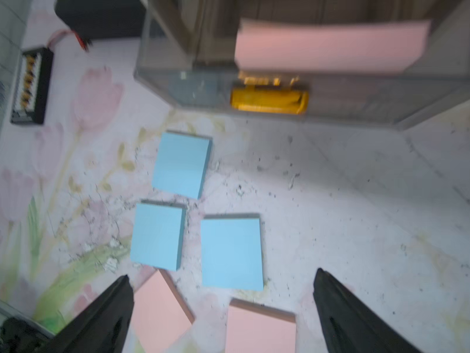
Query: How far are the tips of the gripper jaws from the salmon-pink square paper sticky note at (260, 329)? Give it in m. Answer in a sentence.
Result: The Euclidean distance from the gripper fingertips to the salmon-pink square paper sticky note at (260, 329) is 0.177 meters.
